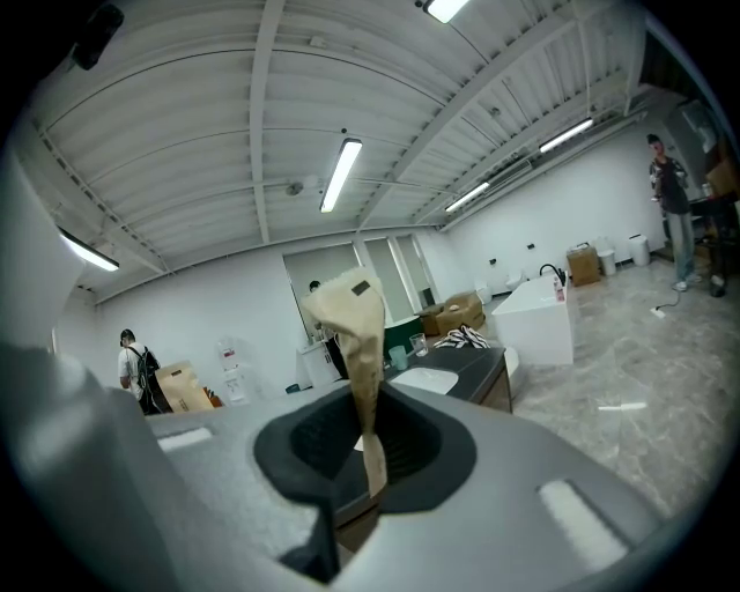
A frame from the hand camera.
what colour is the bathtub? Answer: White
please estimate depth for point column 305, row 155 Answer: 5.3 ft
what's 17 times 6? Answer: 102
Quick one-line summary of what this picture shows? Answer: A fisheye view from a gripper holding up a tan item in a bright room set up with bathroom fixtures.
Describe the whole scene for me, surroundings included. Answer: A wrist or gripper camera looks out over a large white-walled room with a metal beamed ceiling and strip lights. The gripper is holding a tan bag or piece of cloth near a dark counter with a sink, and there's a bathtub, cardboard boxes and toilet-like fixtures further back. A few people are around the room, including one standing at the far right and one with a backpack on the left.
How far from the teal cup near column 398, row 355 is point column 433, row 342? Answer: 8.7 ft
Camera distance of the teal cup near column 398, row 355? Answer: 2.5 ft
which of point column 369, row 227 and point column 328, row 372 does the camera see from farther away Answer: point column 369, row 227
